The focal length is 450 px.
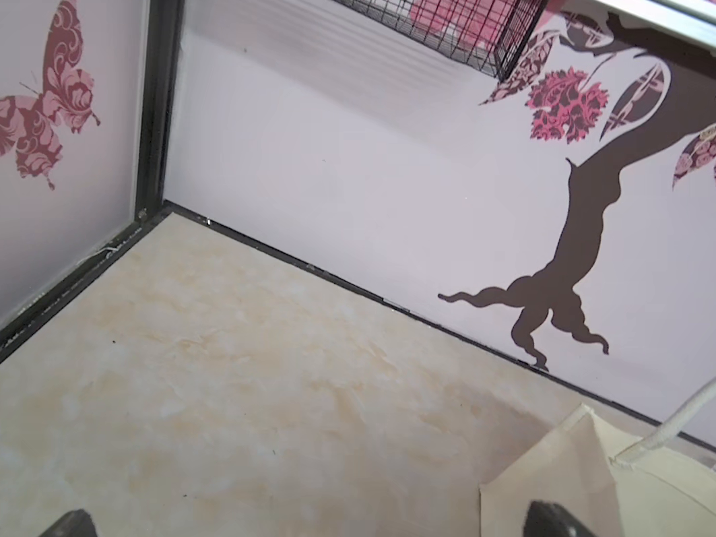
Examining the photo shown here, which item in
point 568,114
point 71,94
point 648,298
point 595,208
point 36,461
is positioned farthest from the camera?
point 648,298

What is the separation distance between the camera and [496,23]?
507mm

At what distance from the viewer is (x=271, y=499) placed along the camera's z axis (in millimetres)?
381

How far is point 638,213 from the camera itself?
23.92 inches

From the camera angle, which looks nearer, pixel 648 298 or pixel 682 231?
pixel 682 231

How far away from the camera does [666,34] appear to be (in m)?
0.512

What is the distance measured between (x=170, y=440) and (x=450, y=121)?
18.07 inches

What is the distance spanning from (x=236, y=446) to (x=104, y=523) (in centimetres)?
12.1

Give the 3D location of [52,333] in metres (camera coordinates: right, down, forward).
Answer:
(-0.305, 0.060, 0.414)

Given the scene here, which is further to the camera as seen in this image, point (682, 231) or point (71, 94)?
point (682, 231)

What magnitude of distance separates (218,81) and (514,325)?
20.69 inches

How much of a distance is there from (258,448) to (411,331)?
0.945 feet

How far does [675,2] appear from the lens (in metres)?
0.479

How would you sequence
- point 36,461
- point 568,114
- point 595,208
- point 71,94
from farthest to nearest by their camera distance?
point 595,208
point 568,114
point 71,94
point 36,461

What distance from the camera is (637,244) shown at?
0.626 m

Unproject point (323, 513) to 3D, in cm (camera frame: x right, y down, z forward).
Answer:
(-3.2, 20.2, 39.1)

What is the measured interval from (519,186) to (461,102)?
0.127 m

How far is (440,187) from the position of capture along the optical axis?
0.615m

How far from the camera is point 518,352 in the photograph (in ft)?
2.338

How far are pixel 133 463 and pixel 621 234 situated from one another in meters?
0.616

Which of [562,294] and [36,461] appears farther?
[562,294]

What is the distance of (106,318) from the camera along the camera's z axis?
452 millimetres

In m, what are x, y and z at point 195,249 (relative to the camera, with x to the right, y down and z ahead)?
(-0.222, -0.024, 0.591)
